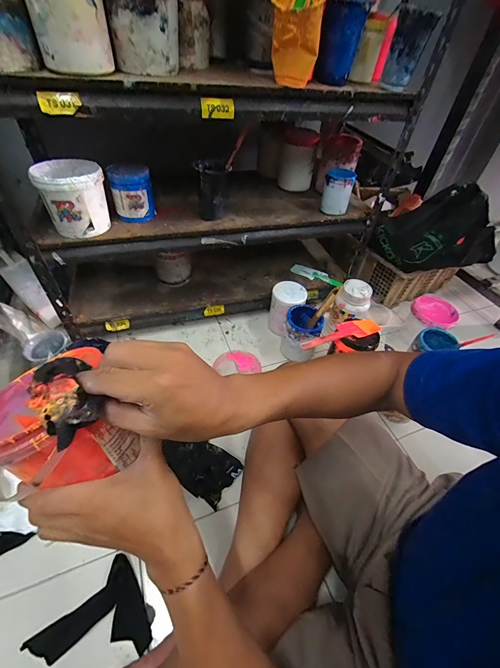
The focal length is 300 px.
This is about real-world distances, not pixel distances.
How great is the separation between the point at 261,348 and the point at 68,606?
665 mm

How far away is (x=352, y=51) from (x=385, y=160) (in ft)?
1.023

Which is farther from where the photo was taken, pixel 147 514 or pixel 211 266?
pixel 211 266

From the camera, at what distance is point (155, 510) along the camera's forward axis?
27.0cm

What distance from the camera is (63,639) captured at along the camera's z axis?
1.516ft

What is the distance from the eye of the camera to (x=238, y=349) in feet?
2.916

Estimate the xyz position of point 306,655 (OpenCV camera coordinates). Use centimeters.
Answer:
(6.7, 38.6, 36.0)

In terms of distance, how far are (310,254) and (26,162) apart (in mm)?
881

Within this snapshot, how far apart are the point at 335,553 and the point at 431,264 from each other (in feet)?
2.700

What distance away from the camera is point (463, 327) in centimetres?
105.1

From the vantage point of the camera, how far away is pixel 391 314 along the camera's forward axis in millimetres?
1025

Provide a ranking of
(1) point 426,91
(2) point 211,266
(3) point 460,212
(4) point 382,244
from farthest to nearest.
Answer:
(2) point 211,266 → (4) point 382,244 → (3) point 460,212 → (1) point 426,91

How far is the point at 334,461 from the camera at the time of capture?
512mm

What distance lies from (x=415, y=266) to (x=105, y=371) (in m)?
0.955

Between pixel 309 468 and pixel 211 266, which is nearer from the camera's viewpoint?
pixel 309 468

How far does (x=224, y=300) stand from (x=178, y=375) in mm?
676

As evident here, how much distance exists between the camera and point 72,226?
0.617m

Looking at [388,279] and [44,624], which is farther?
[388,279]

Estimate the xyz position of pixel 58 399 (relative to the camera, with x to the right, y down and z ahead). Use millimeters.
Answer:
(-130, 44, 202)

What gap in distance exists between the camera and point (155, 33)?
18.77 inches

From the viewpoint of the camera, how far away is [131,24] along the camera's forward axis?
18.18 inches

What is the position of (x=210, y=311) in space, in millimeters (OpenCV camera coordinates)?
(-122, -70, 905)

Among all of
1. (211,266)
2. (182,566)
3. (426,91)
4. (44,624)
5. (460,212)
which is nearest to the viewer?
(182,566)
